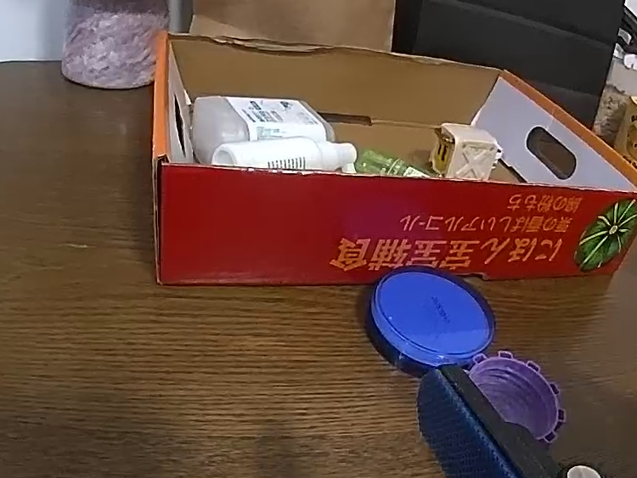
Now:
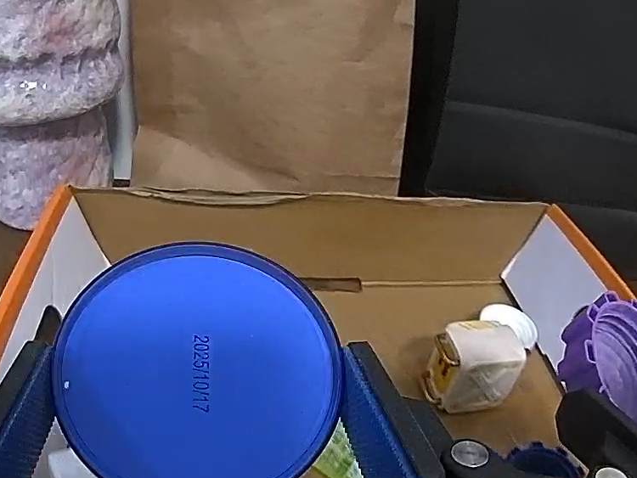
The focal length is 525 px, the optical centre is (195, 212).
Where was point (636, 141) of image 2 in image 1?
[565, 35]
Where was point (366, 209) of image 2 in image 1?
[374, 62]
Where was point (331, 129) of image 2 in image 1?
[343, 16]
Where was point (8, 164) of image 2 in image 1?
[100, 31]
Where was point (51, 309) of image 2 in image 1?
[176, 98]
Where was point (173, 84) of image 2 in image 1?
out of view
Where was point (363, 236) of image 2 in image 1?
[373, 83]
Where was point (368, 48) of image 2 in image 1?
out of view
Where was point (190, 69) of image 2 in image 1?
out of view
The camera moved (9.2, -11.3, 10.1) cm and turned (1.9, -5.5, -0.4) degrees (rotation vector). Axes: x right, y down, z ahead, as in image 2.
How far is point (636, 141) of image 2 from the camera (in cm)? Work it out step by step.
Match in image 1: (565, 35)
Lens distortion: too large to triangulate
Estimated depth ≈ 28.2 cm
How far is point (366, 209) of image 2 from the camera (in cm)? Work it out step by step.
Match in image 1: (374, 62)
Lens distortion: too large to triangulate
Estimated depth ≈ 30.7 cm
